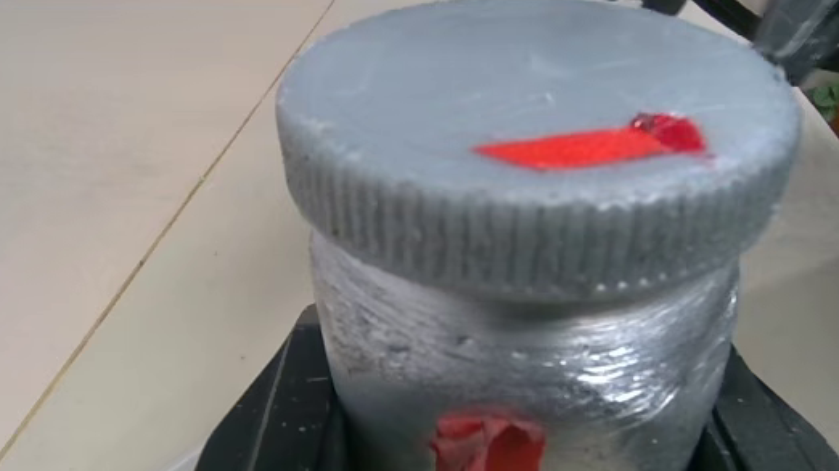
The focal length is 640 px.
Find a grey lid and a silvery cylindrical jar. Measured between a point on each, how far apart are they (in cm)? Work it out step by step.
Grey lid: pixel (388, 106), depth: about 5.7 cm
Silvery cylindrical jar: pixel (577, 330), depth: about 5.3 cm
Difference in the image plane: about 2.5 cm
Depth difference = 5.7 - 5.3 = 0.4 cm
Total distance = sqrt(difference in the image plane^2 + depth difference^2) = sqrt(2.5^2 + 0.4^2) = 2.5 cm
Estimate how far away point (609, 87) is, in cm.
6.0
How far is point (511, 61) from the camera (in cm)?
6.3
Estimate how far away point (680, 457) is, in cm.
6.4
